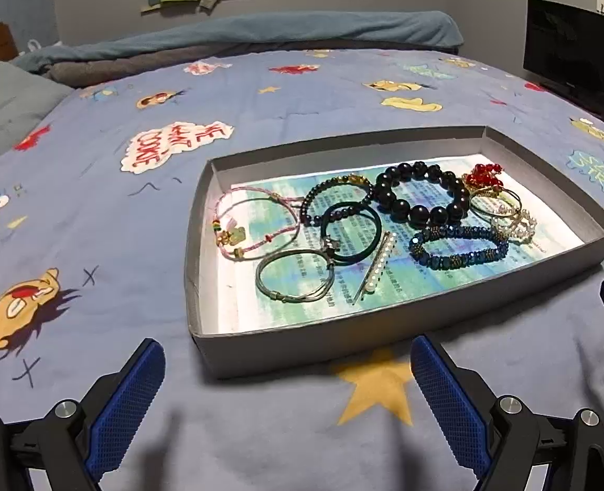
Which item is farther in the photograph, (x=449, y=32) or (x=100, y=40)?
(x=100, y=40)

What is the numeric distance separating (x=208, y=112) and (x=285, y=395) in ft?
1.518

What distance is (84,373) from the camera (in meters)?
0.135

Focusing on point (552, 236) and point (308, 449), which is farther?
point (552, 236)

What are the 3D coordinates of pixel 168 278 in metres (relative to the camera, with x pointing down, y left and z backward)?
(0.022, 0.088, -0.198)

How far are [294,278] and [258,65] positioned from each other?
81.0 cm

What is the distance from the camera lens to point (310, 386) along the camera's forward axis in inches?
5.47

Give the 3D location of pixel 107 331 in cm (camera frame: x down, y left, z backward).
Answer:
(5.0, 11.4, -16.1)

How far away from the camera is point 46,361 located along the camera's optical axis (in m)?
0.136

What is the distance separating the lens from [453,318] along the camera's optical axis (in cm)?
14.9

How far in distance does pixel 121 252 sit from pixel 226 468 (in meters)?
0.178

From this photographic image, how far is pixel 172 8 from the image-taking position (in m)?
1.614

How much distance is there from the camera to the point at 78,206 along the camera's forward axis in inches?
11.01

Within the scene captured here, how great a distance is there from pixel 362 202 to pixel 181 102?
1.558 ft

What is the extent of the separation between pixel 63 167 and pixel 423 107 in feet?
1.804

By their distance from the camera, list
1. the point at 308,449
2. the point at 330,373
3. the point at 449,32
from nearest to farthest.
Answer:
the point at 308,449, the point at 330,373, the point at 449,32

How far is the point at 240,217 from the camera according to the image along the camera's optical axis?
0.246m

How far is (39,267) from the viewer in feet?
0.699

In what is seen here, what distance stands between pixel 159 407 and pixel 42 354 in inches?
3.47

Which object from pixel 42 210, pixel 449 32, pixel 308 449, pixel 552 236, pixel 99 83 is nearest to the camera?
pixel 308 449

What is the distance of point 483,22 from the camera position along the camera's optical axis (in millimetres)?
1521

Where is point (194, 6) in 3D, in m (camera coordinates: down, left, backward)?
(-1.618, 0.699, -1.648)

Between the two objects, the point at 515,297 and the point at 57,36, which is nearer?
the point at 515,297
